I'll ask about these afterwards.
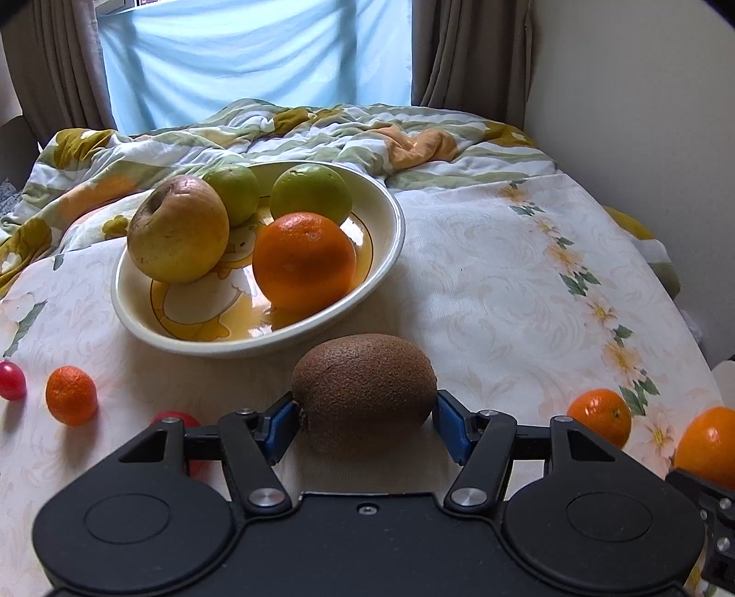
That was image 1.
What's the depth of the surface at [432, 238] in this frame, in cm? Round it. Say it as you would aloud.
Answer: Twenty-four centimetres.
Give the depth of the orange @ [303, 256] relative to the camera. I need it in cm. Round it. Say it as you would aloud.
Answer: Sixteen centimetres.
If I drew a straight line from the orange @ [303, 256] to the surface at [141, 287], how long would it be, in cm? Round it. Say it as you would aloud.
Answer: Twelve centimetres.
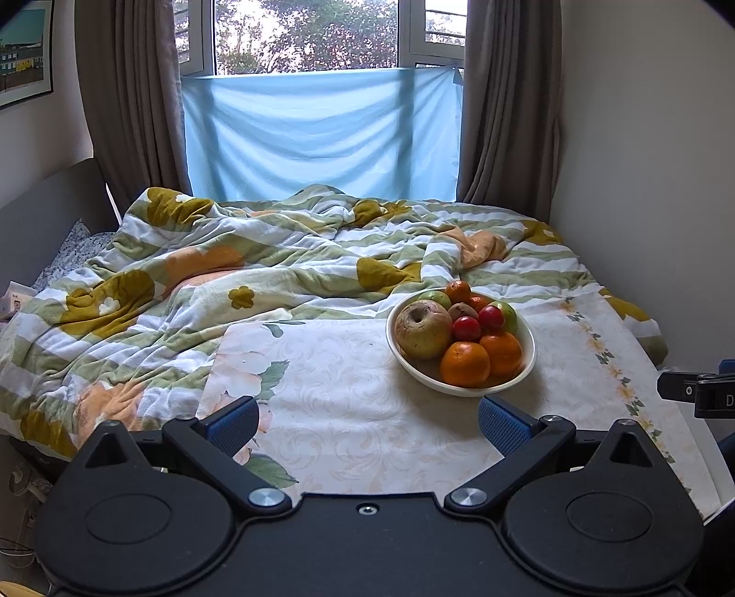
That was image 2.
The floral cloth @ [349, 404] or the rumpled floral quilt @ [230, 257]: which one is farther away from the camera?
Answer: The rumpled floral quilt.
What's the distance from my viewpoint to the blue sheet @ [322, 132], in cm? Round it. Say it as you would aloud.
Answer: One hundred thirty-three centimetres.
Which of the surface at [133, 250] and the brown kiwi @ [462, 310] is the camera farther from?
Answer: The surface at [133, 250].
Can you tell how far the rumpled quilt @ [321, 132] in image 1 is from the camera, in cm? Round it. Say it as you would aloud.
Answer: Eighty-one centimetres.
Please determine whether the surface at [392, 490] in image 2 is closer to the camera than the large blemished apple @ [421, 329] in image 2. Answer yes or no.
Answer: Yes.
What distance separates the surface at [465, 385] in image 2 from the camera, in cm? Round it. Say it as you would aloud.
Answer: Thirty-five centimetres.
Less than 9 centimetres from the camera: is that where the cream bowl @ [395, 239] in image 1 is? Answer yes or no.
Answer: No.
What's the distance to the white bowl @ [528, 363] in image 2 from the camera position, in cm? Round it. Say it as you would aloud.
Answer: Thirty-seven centimetres.
